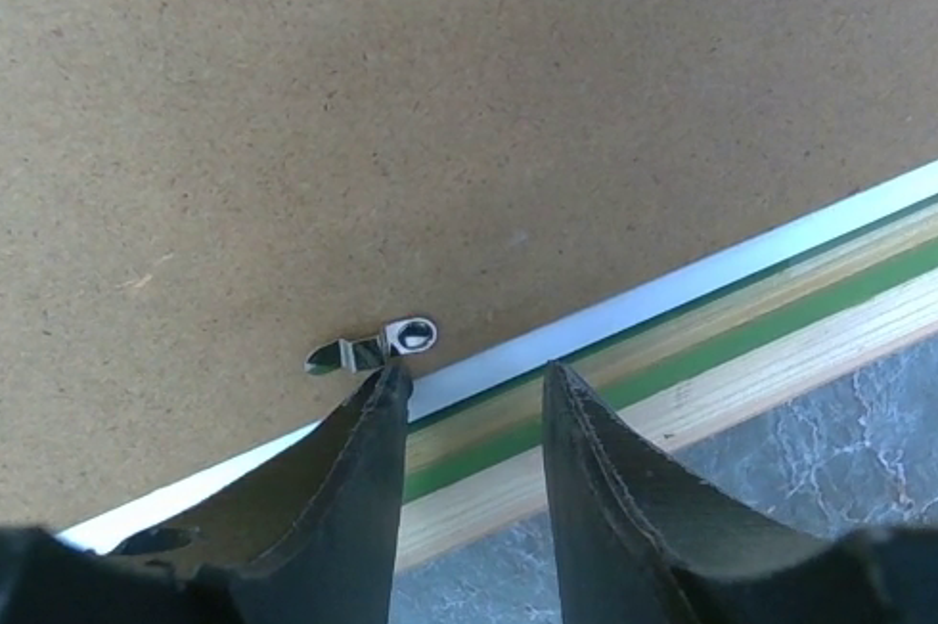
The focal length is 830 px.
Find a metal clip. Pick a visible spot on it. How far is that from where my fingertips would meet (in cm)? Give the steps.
Where the fingertips would meet: pixel (471, 379), depth ≈ 14.9 cm
Metal clip: pixel (406, 337), depth ≈ 15.2 cm
Forward = object depth - fingertip depth = 15.2 - 14.9 = 0.3 cm
Right of the fingertips ≈ -1.2 cm
Down from the fingertips ≈ -0.7 cm
Total distance = sqrt(forward^2 + right^2 + down^2) = sqrt(0.3^2 + (-1.2)^2 + (-0.7)^2) = 1.4 cm
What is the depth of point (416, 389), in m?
0.159
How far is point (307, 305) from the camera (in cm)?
14.4
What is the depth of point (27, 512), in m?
0.148
